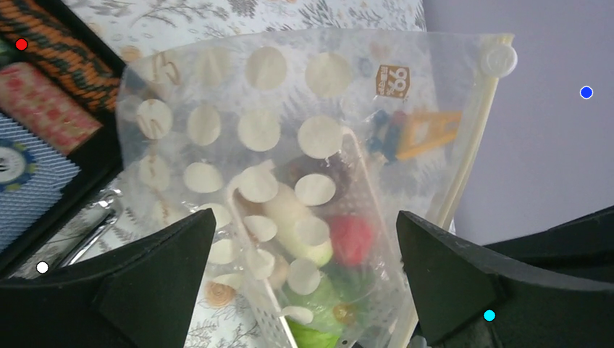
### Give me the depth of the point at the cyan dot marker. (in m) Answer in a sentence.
The camera is 0.073 m from the point at the cyan dot marker.

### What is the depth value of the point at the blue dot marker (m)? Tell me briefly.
Maybe 0.610 m.

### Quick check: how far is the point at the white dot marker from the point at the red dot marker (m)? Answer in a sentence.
It's about 0.182 m.

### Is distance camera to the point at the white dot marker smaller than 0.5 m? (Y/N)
Y

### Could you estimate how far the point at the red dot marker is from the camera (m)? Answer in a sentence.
It's roughly 0.242 m from the lens.

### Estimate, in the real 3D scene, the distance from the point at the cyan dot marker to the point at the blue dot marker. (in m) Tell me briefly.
~0.765 m

